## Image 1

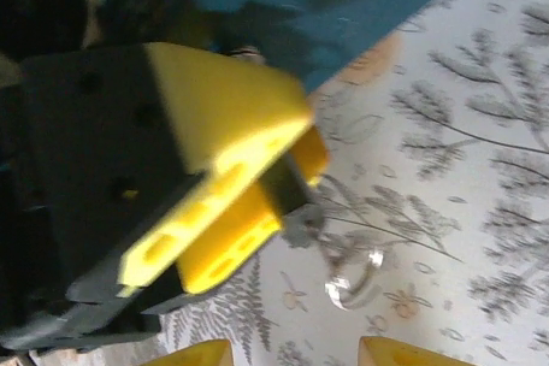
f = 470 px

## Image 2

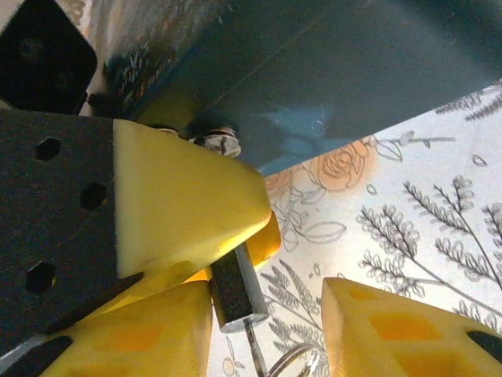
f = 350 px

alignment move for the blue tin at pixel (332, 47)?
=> Roughly 1.4 cm right and 6.2 cm up.
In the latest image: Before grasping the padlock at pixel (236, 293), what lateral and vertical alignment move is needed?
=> Slide 0.8 cm left and 0.7 cm up.
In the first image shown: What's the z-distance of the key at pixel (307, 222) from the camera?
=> Its depth is about 12.3 cm.
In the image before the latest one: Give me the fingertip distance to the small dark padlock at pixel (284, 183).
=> My estimate: 4.6 cm.
